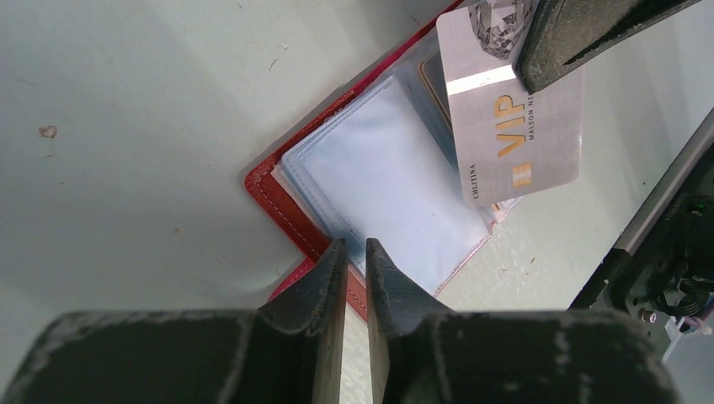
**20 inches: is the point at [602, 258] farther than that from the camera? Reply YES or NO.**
NO

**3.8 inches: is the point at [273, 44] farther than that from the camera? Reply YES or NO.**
YES

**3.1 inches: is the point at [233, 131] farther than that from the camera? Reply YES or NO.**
YES

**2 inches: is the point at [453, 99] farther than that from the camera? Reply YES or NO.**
YES

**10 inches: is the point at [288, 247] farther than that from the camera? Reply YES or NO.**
NO

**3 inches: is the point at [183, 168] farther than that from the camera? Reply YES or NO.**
YES

